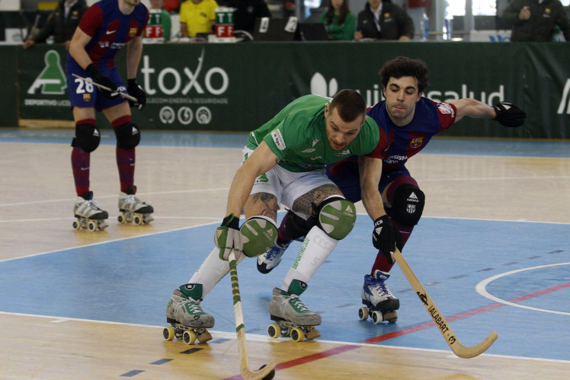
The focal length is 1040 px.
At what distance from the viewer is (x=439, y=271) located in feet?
23.9

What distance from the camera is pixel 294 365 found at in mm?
5067

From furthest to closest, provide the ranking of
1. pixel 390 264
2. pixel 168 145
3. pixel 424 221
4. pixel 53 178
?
1. pixel 168 145
2. pixel 53 178
3. pixel 424 221
4. pixel 390 264

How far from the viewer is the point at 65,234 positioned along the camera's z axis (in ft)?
29.7

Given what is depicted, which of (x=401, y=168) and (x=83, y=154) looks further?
(x=83, y=154)

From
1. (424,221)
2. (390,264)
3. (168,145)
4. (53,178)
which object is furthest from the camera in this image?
(168,145)

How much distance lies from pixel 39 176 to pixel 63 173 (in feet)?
1.17

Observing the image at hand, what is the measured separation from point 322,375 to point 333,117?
1.30 m

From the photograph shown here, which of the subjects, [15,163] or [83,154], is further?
[15,163]

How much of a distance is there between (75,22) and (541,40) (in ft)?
25.3

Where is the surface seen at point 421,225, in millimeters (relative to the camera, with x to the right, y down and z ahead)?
(1213, 319, 9240)

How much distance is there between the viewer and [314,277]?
7.16 metres

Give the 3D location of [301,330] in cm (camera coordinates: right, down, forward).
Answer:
(9, 74, 551)

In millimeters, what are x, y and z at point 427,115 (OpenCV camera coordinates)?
(900, -470, 6512)

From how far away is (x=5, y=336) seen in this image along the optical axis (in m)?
5.60

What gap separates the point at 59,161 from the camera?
46.5 feet

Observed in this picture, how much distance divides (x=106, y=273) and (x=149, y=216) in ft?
7.31

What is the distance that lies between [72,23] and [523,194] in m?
9.48

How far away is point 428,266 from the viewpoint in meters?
7.50

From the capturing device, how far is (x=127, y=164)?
9796 mm

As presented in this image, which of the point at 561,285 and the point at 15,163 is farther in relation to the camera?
the point at 15,163

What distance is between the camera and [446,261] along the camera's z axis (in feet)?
25.1

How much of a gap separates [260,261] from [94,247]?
1.89 metres
